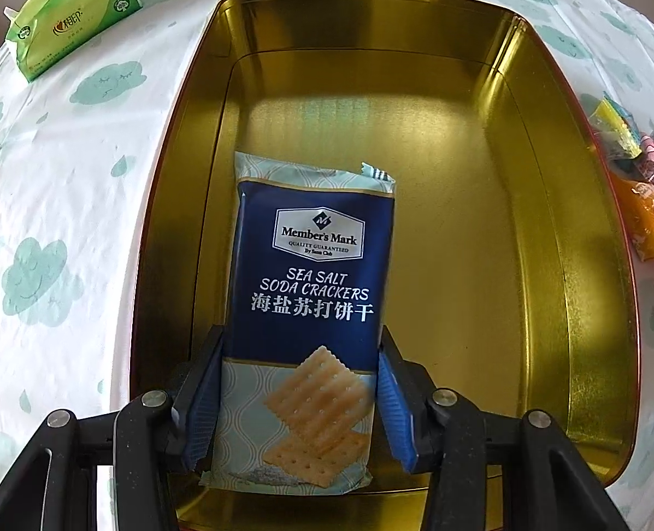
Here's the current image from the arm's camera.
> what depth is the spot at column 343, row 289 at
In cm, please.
10.8 cm
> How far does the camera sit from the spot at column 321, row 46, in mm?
175 mm
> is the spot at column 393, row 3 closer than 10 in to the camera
Yes
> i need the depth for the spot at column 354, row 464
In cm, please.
10.1 cm
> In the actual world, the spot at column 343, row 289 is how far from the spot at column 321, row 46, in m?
0.156 m
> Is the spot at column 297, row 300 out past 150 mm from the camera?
No
